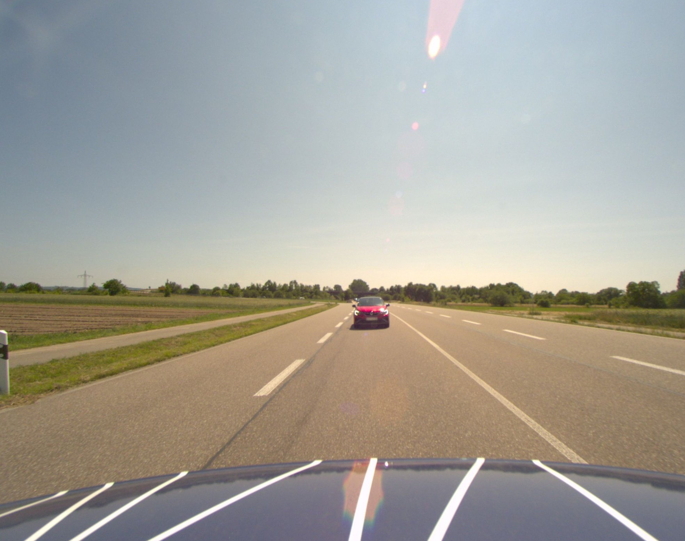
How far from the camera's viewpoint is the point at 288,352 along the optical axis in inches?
399

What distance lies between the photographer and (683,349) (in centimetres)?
757

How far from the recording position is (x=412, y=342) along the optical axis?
10931mm

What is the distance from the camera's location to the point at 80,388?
261 inches

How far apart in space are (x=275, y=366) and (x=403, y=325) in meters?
10.8

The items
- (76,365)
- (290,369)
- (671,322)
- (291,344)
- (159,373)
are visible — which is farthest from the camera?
(671,322)

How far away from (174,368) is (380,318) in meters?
10.8

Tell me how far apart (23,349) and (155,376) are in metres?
7.80

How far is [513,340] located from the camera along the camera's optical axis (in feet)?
34.2

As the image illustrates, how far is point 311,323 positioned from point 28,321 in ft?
74.3

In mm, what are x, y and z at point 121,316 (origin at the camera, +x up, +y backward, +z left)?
(-4596, -32837, 21203)

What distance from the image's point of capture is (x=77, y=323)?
26.0 metres

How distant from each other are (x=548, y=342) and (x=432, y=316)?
13.7m

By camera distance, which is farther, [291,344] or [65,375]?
[291,344]

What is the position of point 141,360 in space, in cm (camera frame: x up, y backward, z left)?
(-282, -1020, 611)

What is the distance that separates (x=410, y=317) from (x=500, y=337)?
12.1 meters

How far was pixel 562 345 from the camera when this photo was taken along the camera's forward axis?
897 cm

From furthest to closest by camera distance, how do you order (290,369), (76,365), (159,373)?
(76,365)
(159,373)
(290,369)

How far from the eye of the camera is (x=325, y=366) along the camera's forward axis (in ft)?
25.5

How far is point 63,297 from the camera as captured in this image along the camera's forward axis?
63.3m

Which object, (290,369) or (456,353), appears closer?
(290,369)

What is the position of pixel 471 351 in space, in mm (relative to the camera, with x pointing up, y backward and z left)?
(-2367, -8750, -3803)

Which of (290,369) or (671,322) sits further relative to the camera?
(671,322)
